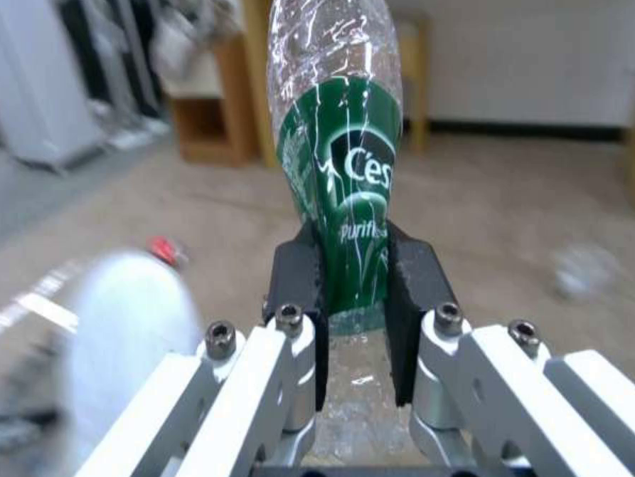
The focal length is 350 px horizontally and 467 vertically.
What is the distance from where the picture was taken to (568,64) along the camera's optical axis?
1322mm

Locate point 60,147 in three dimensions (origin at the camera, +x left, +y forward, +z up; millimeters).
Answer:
(1495, 2017, 401)

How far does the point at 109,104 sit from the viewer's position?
2527mm

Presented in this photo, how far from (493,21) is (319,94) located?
1603 mm

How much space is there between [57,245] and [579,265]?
177.9 cm

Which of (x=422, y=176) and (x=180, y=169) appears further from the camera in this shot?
(x=180, y=169)

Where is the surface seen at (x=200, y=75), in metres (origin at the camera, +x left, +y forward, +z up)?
(0.525, 1.569, 0.555)

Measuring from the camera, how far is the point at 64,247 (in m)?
1.38

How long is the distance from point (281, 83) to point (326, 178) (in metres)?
0.04

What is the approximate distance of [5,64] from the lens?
1.89 metres

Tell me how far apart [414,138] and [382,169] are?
1.53m

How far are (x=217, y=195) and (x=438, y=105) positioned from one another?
41.47 inches

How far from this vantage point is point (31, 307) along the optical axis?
3.687ft

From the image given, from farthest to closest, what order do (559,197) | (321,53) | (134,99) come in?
(134,99)
(559,197)
(321,53)

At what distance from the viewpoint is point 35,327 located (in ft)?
3.44

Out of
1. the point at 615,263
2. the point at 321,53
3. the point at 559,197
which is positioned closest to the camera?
the point at 321,53

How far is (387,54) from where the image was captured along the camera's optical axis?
121 millimetres

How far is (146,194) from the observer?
1638mm

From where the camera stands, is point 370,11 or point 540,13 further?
point 540,13

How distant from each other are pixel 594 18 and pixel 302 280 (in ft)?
5.37

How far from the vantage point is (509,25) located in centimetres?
137.8

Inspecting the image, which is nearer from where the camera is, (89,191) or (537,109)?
(537,109)

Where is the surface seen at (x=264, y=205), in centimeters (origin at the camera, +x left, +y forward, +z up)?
(21.0, 138.6, 10.1)
